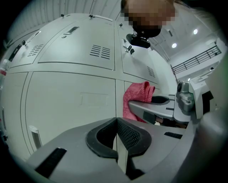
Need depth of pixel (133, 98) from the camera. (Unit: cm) The depth is 12.6 centimetres.
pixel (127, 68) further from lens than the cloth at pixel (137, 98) Yes
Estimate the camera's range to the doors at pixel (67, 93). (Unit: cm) Roughly 9.7 centimetres.
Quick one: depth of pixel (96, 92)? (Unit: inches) Somewhere near 5.0 inches.
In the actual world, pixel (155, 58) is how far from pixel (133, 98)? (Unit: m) About 0.473 metres, straight-line.
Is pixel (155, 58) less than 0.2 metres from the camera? No
